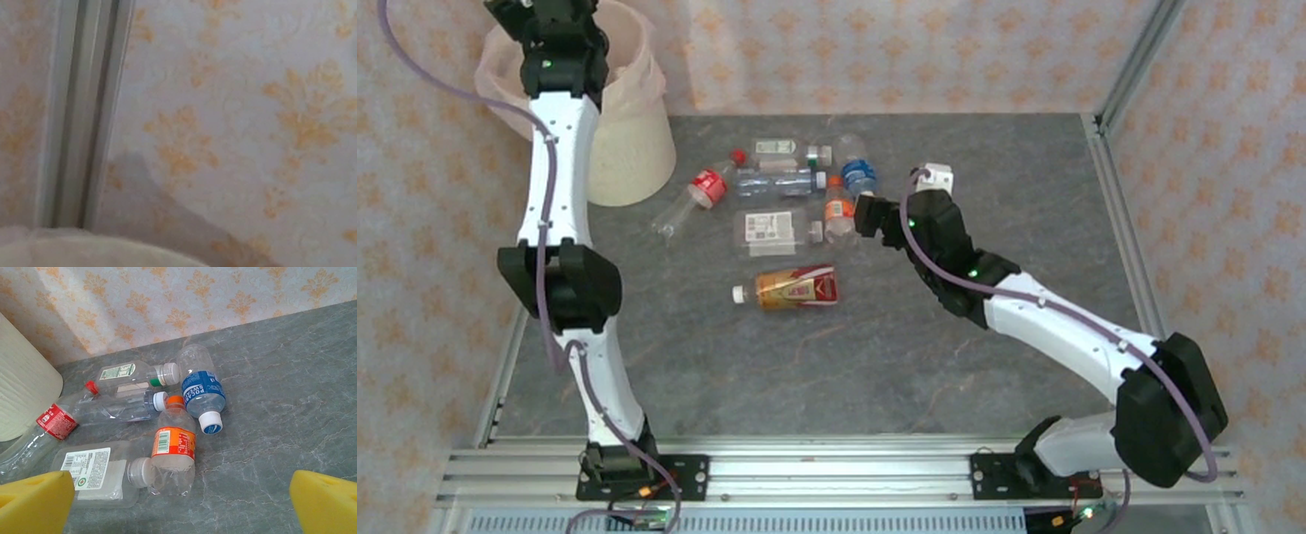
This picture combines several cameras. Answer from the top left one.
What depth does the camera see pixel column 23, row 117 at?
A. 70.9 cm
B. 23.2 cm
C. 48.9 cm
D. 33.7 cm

D. 33.7 cm

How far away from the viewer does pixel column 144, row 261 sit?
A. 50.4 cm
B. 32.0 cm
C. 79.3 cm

B. 32.0 cm

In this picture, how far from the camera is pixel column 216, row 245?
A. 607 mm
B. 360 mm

B. 360 mm

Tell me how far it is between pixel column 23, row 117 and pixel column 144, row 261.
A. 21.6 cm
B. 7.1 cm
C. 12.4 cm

C. 12.4 cm

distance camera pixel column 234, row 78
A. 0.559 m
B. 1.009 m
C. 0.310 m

C. 0.310 m

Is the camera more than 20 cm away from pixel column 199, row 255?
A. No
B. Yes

B. Yes

